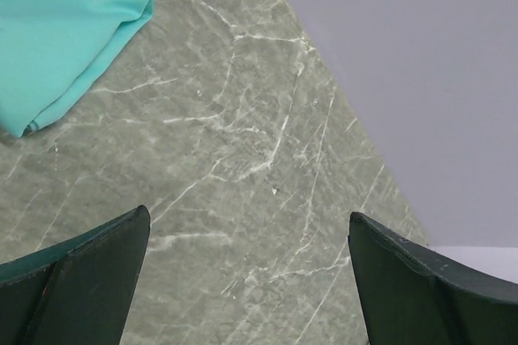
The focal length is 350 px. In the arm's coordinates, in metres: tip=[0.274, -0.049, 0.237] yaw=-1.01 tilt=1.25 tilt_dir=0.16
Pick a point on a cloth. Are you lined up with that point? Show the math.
Cloth: pixel (54, 22)
Spot straight below the gripper: (55, 228)
Error right in the image ~ -0.034 m
Error up in the image ~ 0.157 m
Image right, in the arm's axes = (cos(yaw), sin(yaw)) = (cos(-1.01), sin(-1.01)) = (0.532, -0.847)
Image up, in the arm's axes = (-sin(yaw), cos(yaw)) = (0.847, 0.532)
Move = error right * image right + error up * image up = -0.034 * (0.532, -0.847) + 0.157 * (0.847, 0.532) = (0.115, 0.112) m
New position = tip + move = (0.274, -0.049) + (0.115, 0.112) = (0.389, 0.063) m
Length of the move = sqrt(0.115**2 + 0.112**2) = 0.161 m
Lined up (within 0.02 m)? 0.161 >= 0.02, so no
